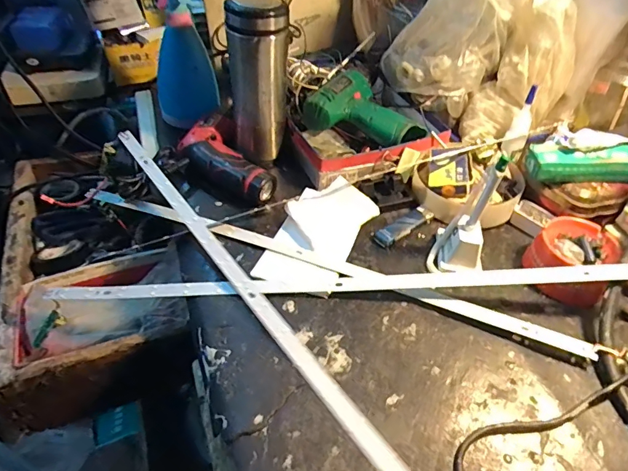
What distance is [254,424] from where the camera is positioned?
13.89 inches

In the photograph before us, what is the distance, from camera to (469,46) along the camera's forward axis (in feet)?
1.76

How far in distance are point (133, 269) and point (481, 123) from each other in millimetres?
491

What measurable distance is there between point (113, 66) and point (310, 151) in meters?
0.40

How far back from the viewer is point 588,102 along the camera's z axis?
551mm

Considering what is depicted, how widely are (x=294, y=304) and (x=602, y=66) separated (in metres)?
0.48

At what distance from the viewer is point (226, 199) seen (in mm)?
534

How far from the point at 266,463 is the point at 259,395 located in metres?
0.05

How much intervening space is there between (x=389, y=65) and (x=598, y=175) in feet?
1.01

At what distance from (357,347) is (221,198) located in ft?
0.83

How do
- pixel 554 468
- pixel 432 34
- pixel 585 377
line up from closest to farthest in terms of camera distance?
1. pixel 554 468
2. pixel 585 377
3. pixel 432 34

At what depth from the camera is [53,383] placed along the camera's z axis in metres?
0.48

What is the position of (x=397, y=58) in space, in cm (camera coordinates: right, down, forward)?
(11.7, -24.7, 59.6)

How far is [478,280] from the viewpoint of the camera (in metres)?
0.42

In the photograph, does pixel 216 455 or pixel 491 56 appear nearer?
pixel 216 455

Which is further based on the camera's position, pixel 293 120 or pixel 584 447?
pixel 293 120

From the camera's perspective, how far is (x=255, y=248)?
492mm

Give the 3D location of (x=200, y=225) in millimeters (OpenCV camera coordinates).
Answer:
(-120, -11, 475)

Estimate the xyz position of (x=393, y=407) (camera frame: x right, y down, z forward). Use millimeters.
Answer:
(65, 140, 361)

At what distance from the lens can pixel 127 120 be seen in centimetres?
71.5

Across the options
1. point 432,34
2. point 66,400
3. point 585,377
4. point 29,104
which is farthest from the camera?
point 29,104

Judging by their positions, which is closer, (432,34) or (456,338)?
(456,338)

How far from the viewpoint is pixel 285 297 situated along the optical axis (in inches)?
17.16
